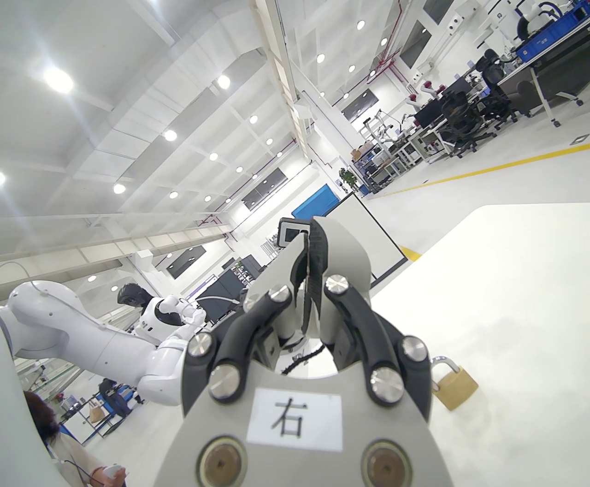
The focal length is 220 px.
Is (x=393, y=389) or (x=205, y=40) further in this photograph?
(x=205, y=40)

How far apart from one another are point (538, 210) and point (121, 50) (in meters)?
4.201

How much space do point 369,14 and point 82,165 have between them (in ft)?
21.020

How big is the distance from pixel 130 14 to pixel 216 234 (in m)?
5.583

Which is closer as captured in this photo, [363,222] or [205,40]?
[363,222]

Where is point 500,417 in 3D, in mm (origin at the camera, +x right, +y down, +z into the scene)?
(198, 186, 197)

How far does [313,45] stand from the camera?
4.689 meters

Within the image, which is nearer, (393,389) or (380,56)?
(393,389)

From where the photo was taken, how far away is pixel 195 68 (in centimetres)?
320.3

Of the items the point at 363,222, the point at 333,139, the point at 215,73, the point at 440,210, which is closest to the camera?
the point at 363,222

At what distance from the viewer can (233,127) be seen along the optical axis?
534.2cm

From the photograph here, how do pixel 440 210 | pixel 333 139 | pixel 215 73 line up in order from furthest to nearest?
pixel 333 139 → pixel 215 73 → pixel 440 210

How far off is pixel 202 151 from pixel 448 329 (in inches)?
233.05

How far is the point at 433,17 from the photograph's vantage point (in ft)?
16.796

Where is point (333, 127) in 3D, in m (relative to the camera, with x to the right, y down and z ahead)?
(0.890, -2.763, 5.883)

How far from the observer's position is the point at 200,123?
4627mm

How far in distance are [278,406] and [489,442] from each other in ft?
0.895

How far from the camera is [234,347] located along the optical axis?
0.248 feet

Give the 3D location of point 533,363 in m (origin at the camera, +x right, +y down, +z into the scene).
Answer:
(0.246, 0.140, 0.212)

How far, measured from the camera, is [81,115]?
2.891 m

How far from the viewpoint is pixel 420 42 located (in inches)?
231.01

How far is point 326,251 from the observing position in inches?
4.38

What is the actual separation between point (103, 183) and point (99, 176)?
0.259 m
